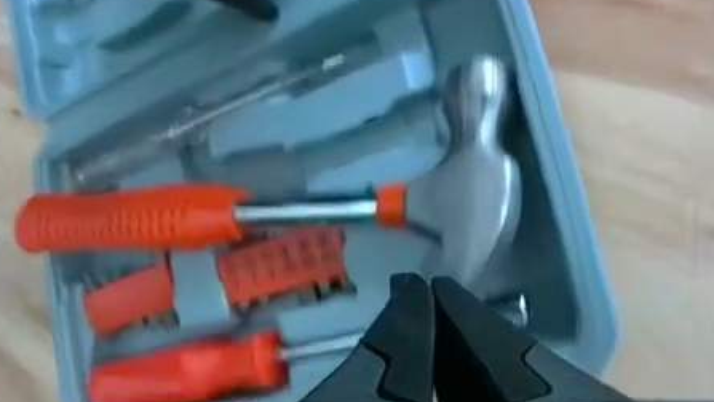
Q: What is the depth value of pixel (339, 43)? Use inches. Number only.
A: 6.6
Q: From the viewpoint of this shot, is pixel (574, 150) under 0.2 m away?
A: yes
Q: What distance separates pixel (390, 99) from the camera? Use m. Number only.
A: 0.154
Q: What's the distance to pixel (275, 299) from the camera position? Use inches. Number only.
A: 6.9
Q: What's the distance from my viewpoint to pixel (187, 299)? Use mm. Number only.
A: 186
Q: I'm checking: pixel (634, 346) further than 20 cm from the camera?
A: no
